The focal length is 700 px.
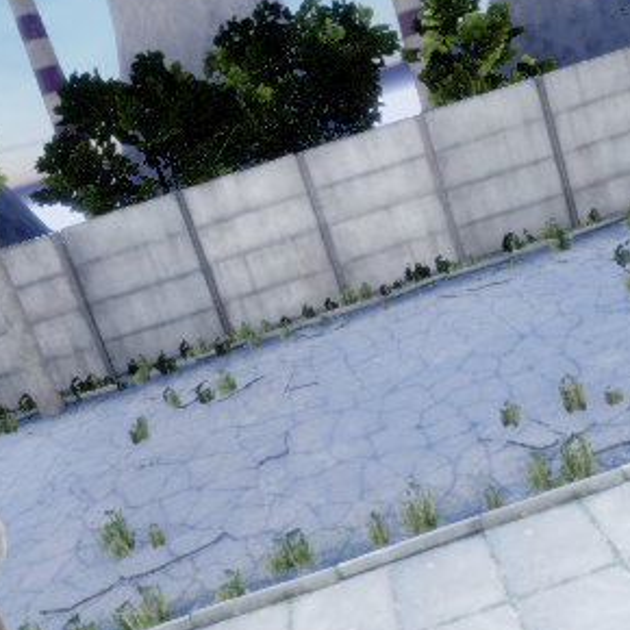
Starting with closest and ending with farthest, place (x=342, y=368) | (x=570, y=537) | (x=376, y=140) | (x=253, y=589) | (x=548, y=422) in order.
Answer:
(x=570, y=537)
(x=253, y=589)
(x=548, y=422)
(x=342, y=368)
(x=376, y=140)

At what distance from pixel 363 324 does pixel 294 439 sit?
454 centimetres

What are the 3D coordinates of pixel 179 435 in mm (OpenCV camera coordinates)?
(-2229, 1927, 12345)

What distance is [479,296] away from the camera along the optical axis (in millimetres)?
13930

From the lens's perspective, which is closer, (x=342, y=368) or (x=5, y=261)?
(x=342, y=368)

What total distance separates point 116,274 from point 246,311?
311cm

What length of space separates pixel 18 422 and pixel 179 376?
12.6ft

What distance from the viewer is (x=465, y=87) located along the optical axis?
19.2 meters

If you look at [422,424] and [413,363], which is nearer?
[422,424]

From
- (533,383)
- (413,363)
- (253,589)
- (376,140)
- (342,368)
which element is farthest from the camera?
(376,140)

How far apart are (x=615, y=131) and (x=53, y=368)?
47.1ft

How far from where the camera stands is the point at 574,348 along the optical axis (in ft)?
33.6

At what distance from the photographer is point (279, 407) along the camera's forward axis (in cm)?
1209

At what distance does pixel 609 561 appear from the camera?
245 inches

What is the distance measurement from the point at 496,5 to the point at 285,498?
16584 mm

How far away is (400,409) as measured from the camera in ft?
34.1

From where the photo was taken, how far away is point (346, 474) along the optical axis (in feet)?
30.2

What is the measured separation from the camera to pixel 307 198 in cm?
1604

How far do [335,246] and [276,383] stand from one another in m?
4.52

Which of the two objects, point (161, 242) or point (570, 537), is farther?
point (161, 242)

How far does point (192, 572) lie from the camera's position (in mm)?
8437

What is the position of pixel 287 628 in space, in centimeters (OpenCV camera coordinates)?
(-21, 283, 698)

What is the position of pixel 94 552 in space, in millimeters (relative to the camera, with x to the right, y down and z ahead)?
(-2720, 2892, 9536)
